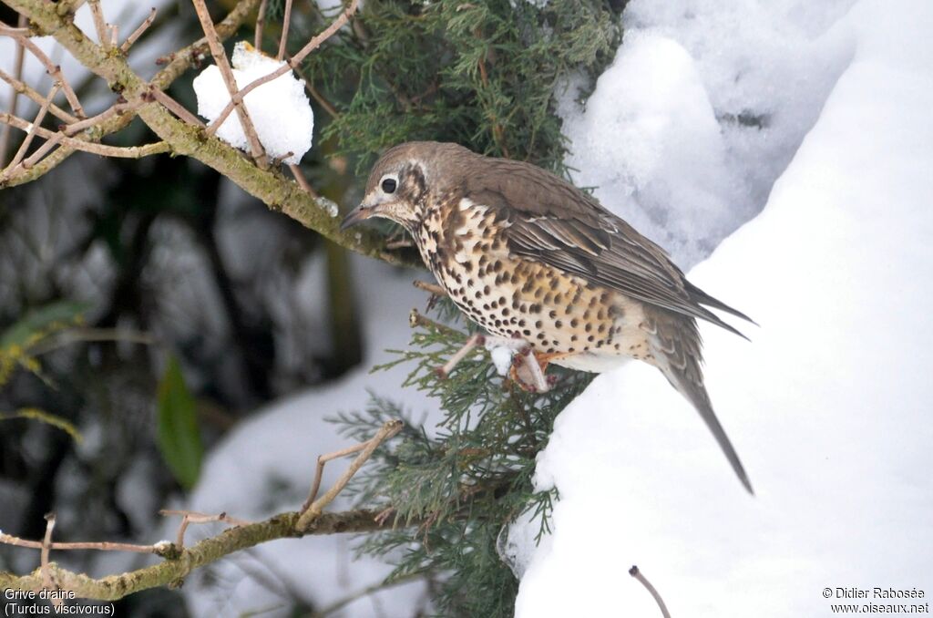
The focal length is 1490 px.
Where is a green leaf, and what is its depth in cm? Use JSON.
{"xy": [179, 427], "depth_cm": 94.3}
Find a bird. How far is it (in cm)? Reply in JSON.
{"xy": [548, 265], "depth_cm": 69.5}
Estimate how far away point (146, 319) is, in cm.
105.4
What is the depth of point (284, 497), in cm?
97.0
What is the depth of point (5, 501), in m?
1.036
